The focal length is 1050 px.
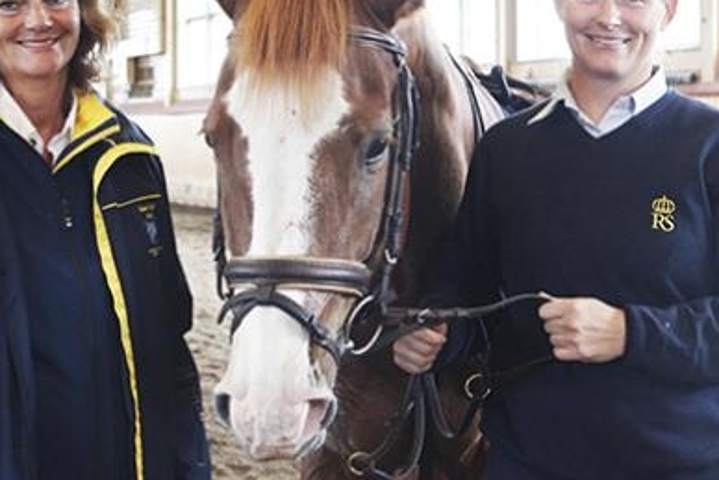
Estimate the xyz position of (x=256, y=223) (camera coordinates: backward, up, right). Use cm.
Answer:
(-154, 2, -15)

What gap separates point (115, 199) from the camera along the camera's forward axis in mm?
1780

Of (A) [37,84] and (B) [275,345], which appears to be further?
(A) [37,84]

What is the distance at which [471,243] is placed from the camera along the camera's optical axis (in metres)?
1.83

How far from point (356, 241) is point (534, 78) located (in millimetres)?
9875

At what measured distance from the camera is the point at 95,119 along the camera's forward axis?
1813 millimetres

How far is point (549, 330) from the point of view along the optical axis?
1.55 metres

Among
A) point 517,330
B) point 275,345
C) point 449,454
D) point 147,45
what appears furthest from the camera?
point 147,45

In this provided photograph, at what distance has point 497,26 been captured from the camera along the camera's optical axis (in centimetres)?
1182

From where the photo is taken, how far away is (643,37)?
165 cm

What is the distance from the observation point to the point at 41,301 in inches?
66.1

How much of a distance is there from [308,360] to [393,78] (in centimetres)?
50

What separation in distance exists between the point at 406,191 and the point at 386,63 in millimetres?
235

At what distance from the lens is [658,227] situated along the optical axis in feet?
5.15

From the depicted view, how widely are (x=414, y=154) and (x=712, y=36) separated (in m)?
8.64

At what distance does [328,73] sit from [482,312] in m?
0.46

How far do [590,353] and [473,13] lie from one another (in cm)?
1146

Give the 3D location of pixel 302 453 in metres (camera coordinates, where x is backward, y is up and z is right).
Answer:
(-1.49, -0.30, -0.08)

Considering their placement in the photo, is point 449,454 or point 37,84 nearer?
point 37,84

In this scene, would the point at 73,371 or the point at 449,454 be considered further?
the point at 449,454

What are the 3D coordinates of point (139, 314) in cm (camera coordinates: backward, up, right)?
(-176, -13, -37)

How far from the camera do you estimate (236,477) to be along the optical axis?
439cm

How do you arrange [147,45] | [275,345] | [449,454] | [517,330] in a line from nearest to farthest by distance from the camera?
1. [275,345]
2. [517,330]
3. [449,454]
4. [147,45]
